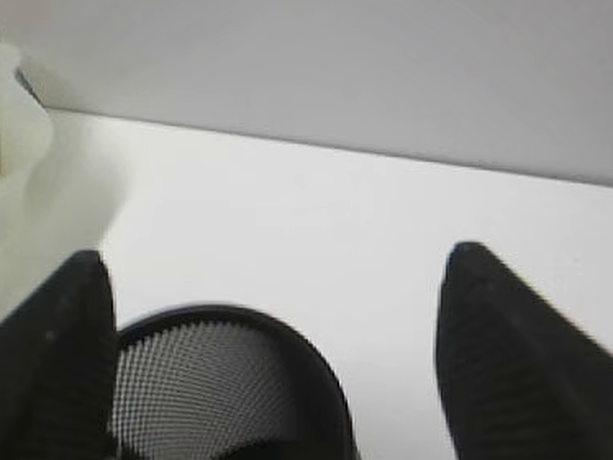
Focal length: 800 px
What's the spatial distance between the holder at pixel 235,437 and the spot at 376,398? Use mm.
55

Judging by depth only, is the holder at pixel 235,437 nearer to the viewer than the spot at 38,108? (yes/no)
yes

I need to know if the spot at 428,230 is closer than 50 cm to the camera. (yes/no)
yes

